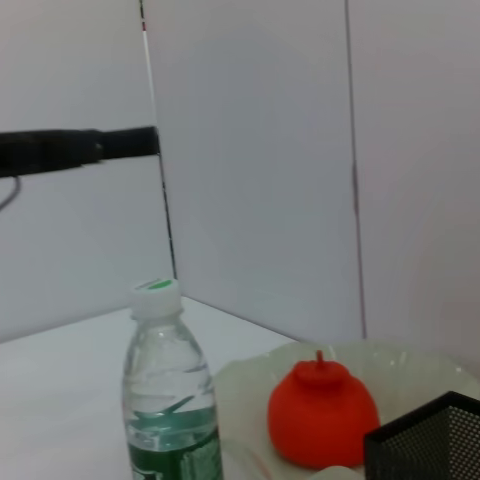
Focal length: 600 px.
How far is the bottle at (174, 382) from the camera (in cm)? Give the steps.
True size ~ 5.4 cm
Edges: (122, 388), (210, 378)
Size in the image = sqrt((210 - 122)**2 + (388 - 378)**2) = 89 px
Depth = focal length * true size / size in the image = 600 * 5.4 / 89 = 36.4 cm
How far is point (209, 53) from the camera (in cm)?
75.7
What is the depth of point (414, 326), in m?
0.560
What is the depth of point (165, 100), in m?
0.881
